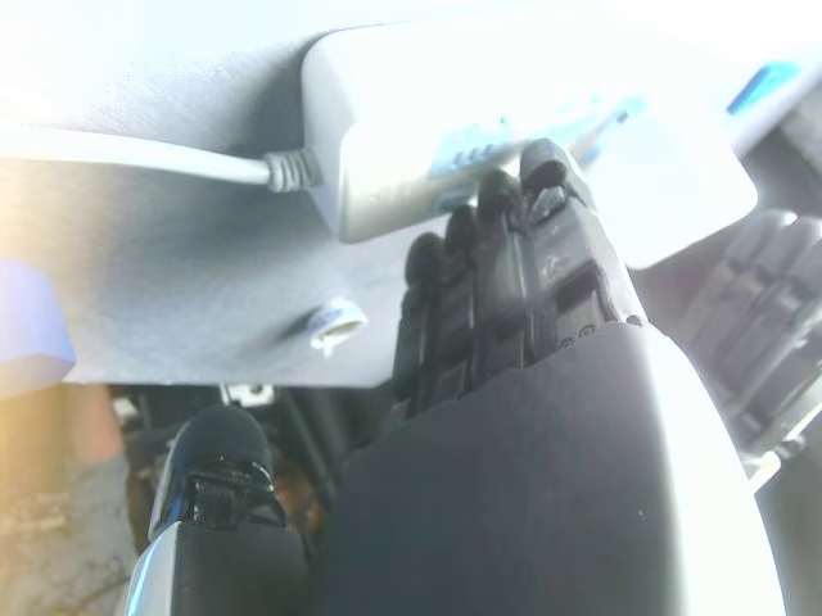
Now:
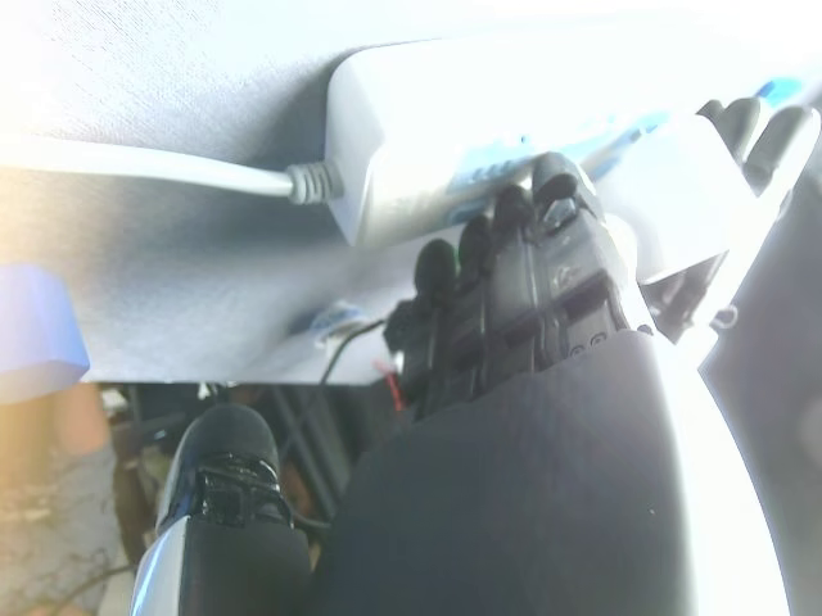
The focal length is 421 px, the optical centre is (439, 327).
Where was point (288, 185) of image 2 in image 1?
[265, 173]
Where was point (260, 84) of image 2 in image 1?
[232, 70]
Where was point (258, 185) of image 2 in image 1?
[233, 172]
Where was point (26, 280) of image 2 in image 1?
[11, 275]
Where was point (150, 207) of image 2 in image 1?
[132, 200]
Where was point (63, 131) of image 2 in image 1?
[37, 122]
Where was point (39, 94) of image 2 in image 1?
[9, 83]
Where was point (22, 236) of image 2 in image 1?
[5, 231]
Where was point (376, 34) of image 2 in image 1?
[347, 17]
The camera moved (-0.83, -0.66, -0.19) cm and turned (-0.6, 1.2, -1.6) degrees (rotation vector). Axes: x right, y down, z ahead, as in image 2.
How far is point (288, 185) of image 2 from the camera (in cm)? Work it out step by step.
Match in image 1: (265, 173)
Lens distortion: small
Corrected for the turn = (265, 173) rotated by (0.6, -1.2, 1.6) degrees = (258, 162)
Disparity in x = 258 - 288 = -30 px
Pixels from centre = 258 - 439 = -181 px
Depth = (focal length * move right - pixels from centre * move ahead) / disparity = (421 * (-0.83) - (-181) * (-0.19)) / (-30) = (-349.43 - 34.39) / (-30) = -383.82 / (-30) = 12.8 cm
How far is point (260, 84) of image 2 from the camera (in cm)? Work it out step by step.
Match in image 1: (232, 70)
Lens distortion: small
Corrected for the turn = (232, 70) rotated by (0.6, -1.2, 1.6) degrees = (227, 55)
Disparity in x = 227 - 260 = -33 px
Pixels from centre = 227 - 439 = -212 px
Depth = (focal length * move right - pixels from centre * move ahead) / disparity = (421 * (-0.83) - (-212) * (-0.19)) / (-33) = (-349.43 - 40.28) / (-33) = -389.71 / (-33) = 11.8 cm
